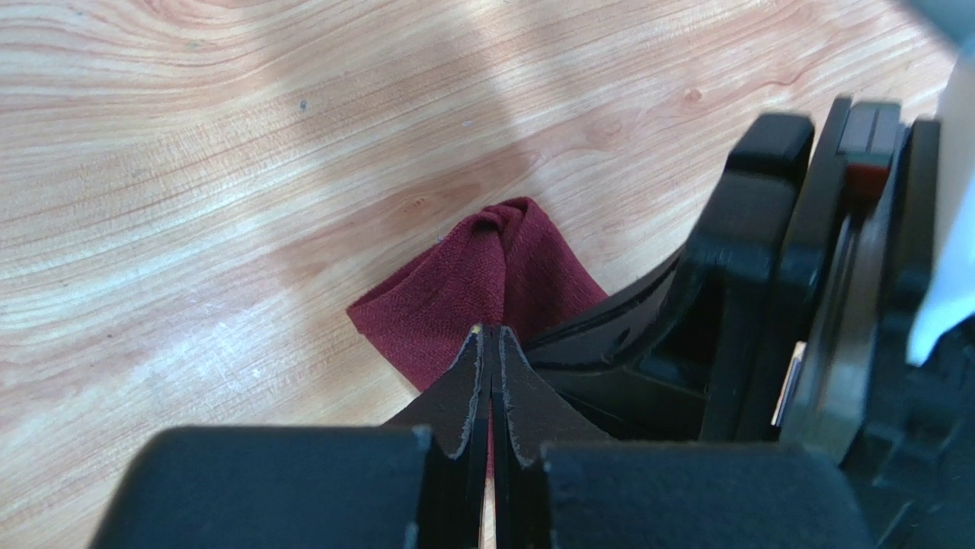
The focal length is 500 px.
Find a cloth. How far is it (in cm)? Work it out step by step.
Pixel: (503, 275)
Edge pixels: (378, 349), (564, 241)
Size in pixels = √((564 − 378)² + (349 − 241)²) = 215 px
Physical size ≈ 7.7 cm
Distance = focal length × physical size ÷ size in pixels = 500 × 7.7 ÷ 215 = 17.9 cm
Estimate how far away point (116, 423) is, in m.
0.153
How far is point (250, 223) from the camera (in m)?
0.162
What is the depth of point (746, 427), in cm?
8.6
